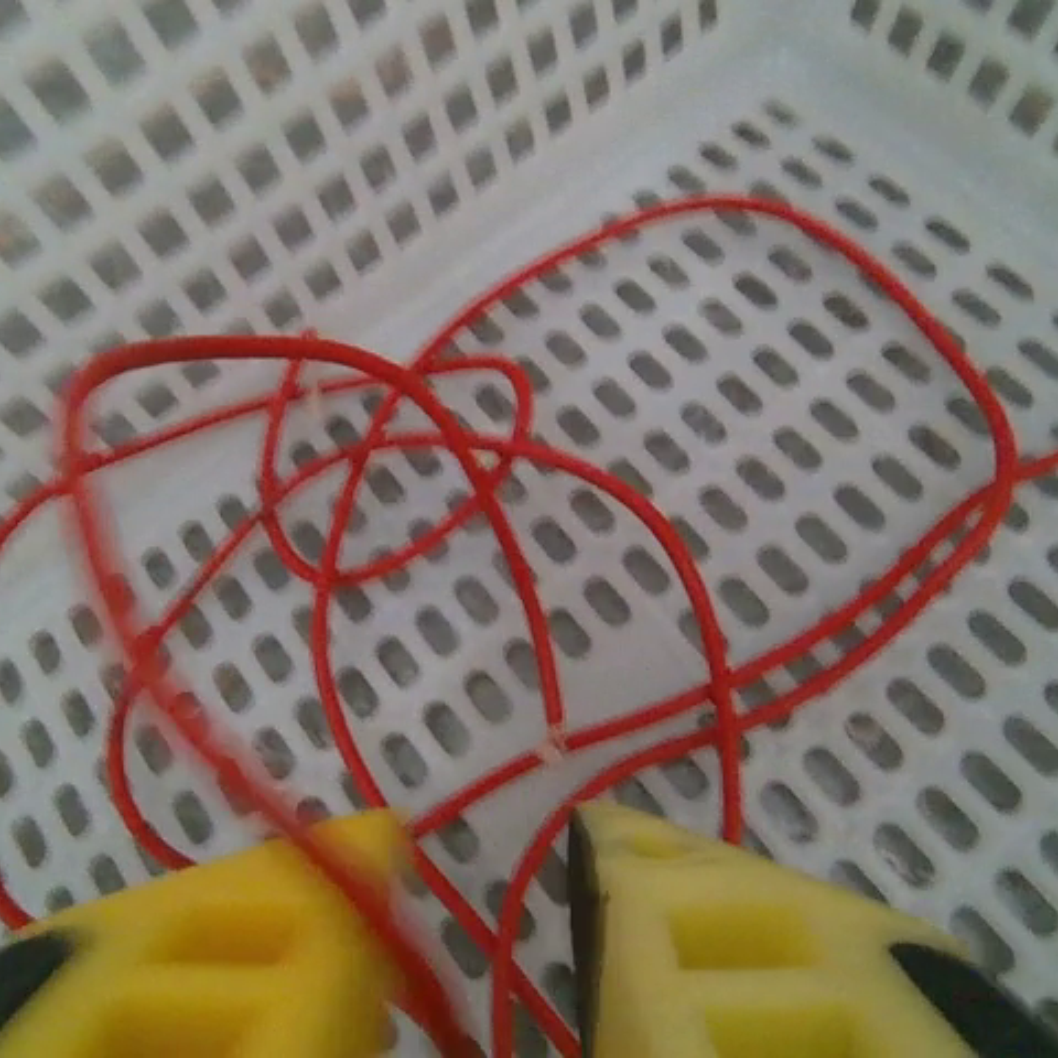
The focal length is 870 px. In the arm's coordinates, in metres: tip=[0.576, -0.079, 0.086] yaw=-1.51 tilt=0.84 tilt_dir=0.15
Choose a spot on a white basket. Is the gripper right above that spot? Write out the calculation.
White basket: pixel (23, 186)
Going straight down, the gripper lands at: (515, 863)
Offset right in the image ≈ -0.071 m
Offset up in the image ≈ 0.101 m
Image right, in the arm's axes = (cos(yaw), sin(yaw)) = (cos(-1.51), sin(-1.51)) = (0.061, -0.998)
Image up, in the arm's axes = (-sin(yaw), cos(yaw)) = (0.998, 0.061)
Move = offset right × image right + offset up × image up = -0.071 × (0.061, -0.998) + 0.101 × (0.998, 0.061) = (0.096, 0.077) m
Goal = tip + move = (0.576, -0.079) + (0.096, 0.077) = (0.672, -0.002) m
Length of the move = √(0.096² + 0.077²) = 0.123 m
Lined up (within 0.02 m)? 0.123 ≥ 0.02, so no
